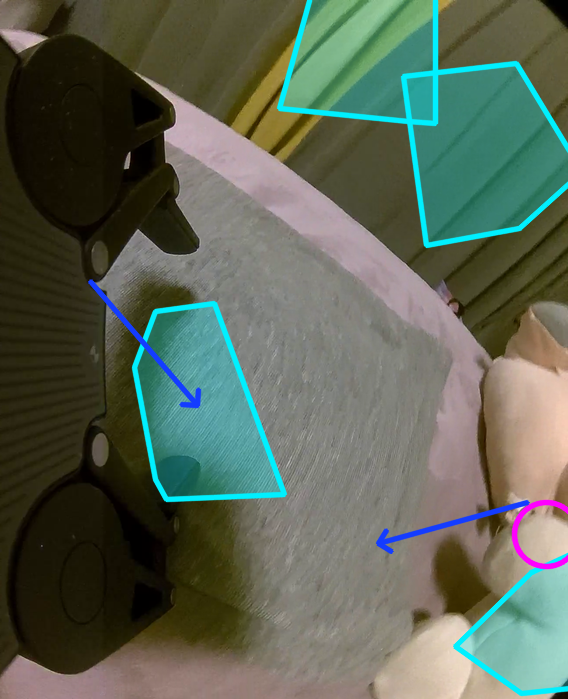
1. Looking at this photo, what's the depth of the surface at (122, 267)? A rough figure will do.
About 16cm from the camera.
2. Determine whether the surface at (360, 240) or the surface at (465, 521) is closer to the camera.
The closer one is the surface at (465, 521).
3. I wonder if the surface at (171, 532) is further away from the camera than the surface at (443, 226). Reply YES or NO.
NO
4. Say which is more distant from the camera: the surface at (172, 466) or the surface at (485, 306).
Looks like the surface at (485, 306).
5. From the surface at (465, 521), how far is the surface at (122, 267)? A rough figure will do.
About 30cm, straight-line.
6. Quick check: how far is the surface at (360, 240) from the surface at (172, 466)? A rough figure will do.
I'd say 32cm.
